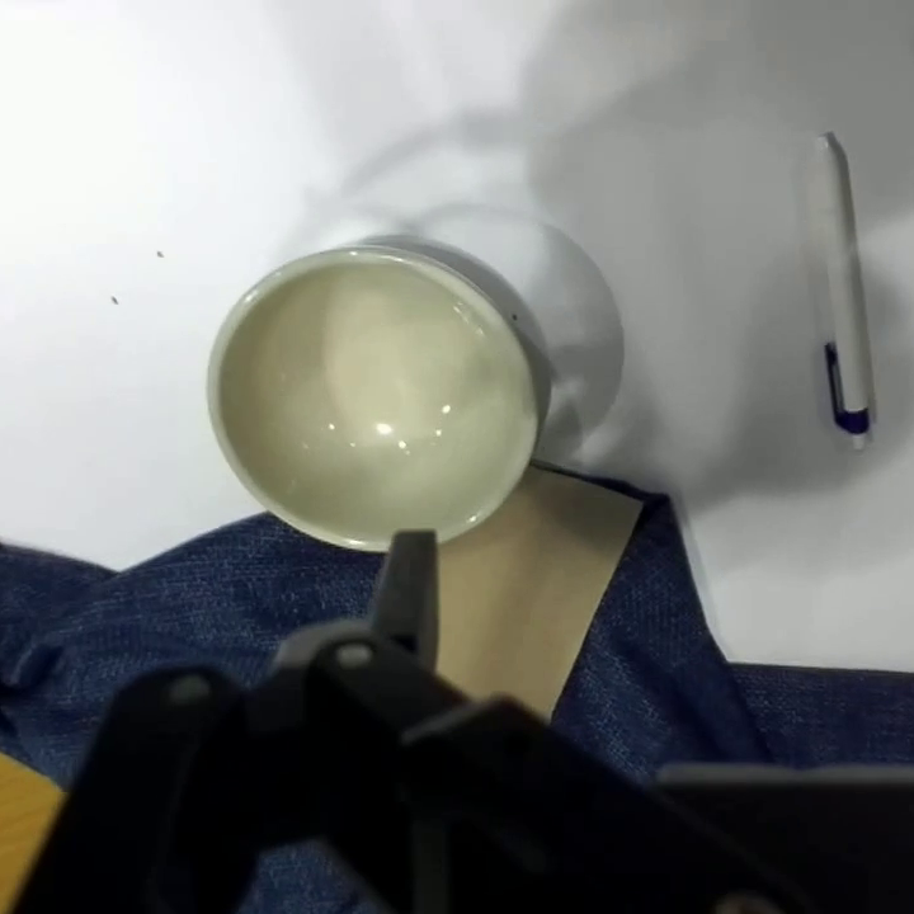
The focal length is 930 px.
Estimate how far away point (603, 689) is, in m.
0.474
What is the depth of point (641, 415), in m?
0.432
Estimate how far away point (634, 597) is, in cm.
46.2
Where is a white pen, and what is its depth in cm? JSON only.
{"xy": [843, 292], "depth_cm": 39.6}
